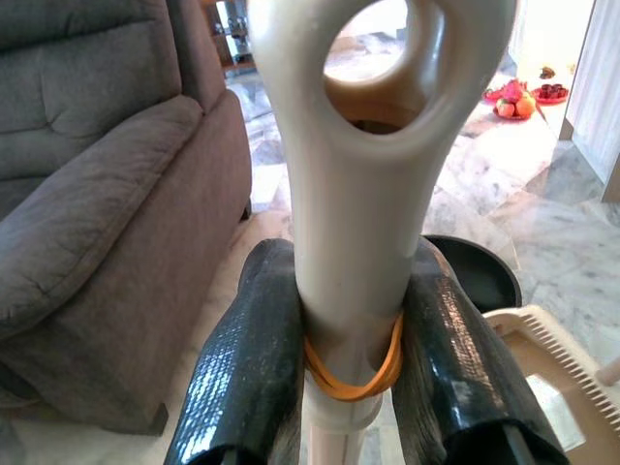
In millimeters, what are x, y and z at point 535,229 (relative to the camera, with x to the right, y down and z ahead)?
(654, -12, 1163)

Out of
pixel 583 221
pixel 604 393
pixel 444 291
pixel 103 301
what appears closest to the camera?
pixel 444 291

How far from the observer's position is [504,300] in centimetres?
74.4

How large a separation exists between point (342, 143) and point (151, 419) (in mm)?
950

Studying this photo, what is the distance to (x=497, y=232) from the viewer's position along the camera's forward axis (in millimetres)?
1182

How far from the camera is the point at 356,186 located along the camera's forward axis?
2.52 inches

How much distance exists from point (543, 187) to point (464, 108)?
1.434m

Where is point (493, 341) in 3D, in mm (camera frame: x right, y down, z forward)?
(28, 17, 61)

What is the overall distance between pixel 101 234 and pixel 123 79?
0.439 m

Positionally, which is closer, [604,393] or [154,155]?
[604,393]

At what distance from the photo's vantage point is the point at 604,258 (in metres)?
1.039

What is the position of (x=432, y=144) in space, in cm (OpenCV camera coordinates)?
(2.0, -1.5, 6.7)

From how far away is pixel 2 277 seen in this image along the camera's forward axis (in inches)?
21.38

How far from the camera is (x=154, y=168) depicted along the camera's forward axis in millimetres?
822

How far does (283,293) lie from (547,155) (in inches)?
64.05

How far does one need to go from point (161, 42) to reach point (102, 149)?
299 millimetres

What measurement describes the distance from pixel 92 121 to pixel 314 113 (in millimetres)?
1054

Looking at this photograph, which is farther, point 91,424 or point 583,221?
point 583,221

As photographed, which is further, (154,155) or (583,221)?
(583,221)

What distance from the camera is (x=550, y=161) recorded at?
1.396 m

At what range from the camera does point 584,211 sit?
117.9 cm

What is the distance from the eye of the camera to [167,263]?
2.754 ft

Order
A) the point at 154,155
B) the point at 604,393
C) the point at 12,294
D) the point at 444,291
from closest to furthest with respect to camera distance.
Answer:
1. the point at 444,291
2. the point at 604,393
3. the point at 12,294
4. the point at 154,155
